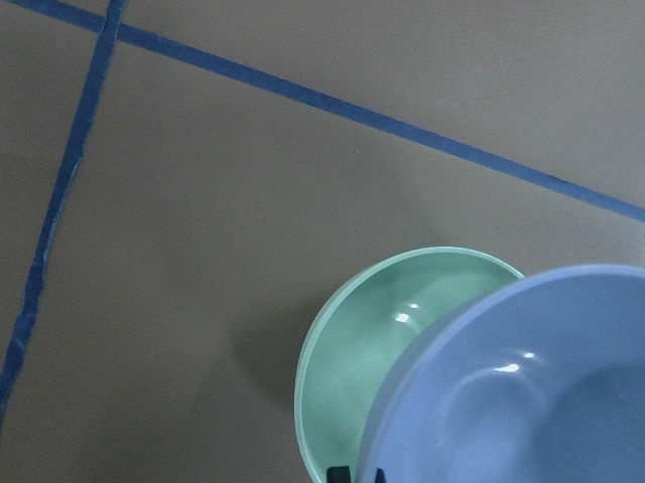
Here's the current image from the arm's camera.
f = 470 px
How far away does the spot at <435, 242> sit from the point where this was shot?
Approximately 12.0 inches.
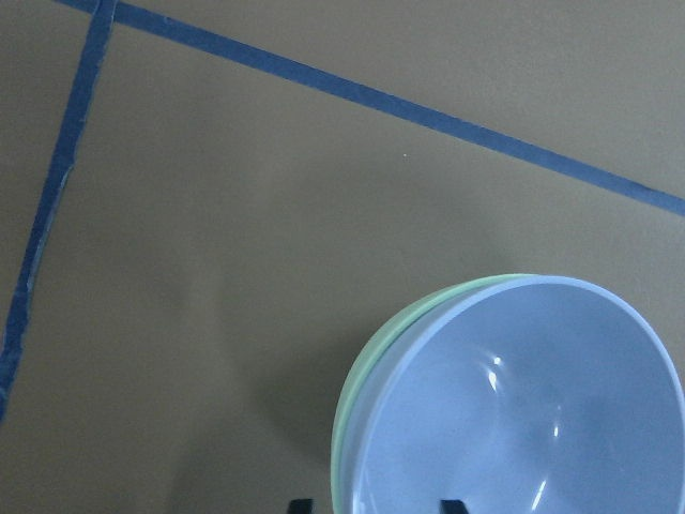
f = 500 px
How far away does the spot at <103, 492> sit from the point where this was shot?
Approximately 9.2 inches.
